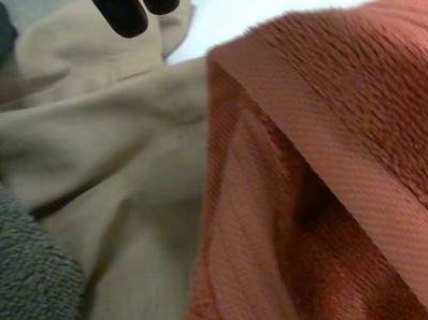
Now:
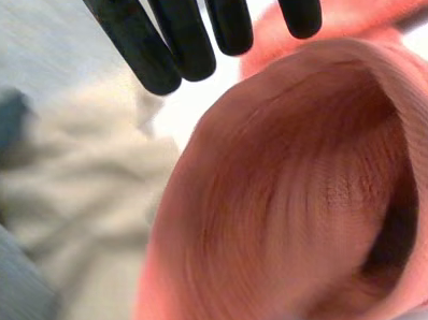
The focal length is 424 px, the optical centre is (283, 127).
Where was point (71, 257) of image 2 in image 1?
[105, 227]
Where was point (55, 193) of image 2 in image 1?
[72, 141]
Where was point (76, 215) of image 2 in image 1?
[105, 170]
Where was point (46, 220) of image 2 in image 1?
[64, 176]
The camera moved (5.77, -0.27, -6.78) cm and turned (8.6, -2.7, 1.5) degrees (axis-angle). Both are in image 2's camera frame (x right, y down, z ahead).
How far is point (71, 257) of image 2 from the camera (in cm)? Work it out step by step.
Same point in image 1: (105, 227)
Lens distortion: small
Corrected for the turn = (105, 227) rotated by (-8.6, 2.7, -1.5) degrees = (124, 299)
Disparity in x = 124 - 71 = 53 px
Pixels from centre = 124 - 283 = -159 px
Depth = (focal length * move right - pixels from centre * move ahead) / disparity = (424 * 5.77 - (-159) * (-6.78)) / 53 = (2446.48 - 1078.02) / 53 = 1368.46 / 53 = 25.8 cm
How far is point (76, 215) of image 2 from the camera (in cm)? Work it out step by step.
Same point in image 1: (105, 170)
Lens distortion: small
Corrected for the turn = (105, 170) rotated by (-8.6, 2.7, -1.5) degrees = (126, 239)
Disparity in x = 126 - 76 = 50 px
Pixels from centre = 126 - 283 = -157 px
Depth = (focal length * move right - pixels from centre * move ahead) / disparity = (424 * 5.77 - (-157) * (-6.78)) / 50 = (2446.48 - 1064.46) / 50 = 1382.02 / 50 = 27.6 cm
